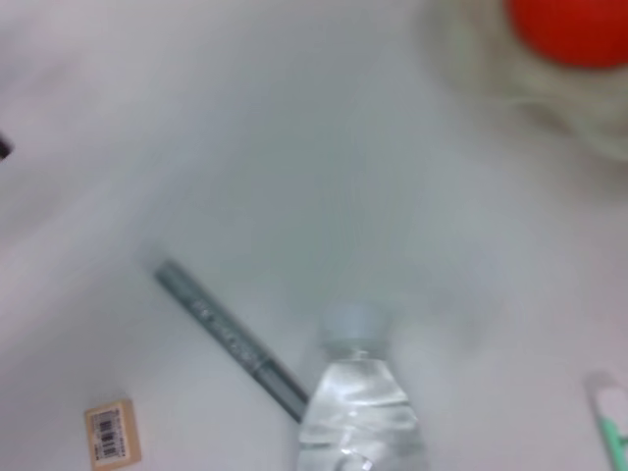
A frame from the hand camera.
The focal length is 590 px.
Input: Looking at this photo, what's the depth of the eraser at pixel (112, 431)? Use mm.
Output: Approximately 306 millimeters
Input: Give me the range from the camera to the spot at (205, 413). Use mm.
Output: Approximately 310 millimeters
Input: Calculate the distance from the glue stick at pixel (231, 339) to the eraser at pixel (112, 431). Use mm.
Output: Approximately 75 millimeters
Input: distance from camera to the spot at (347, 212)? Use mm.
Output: Approximately 332 millimeters
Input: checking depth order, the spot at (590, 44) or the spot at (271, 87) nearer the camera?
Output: The spot at (590, 44)
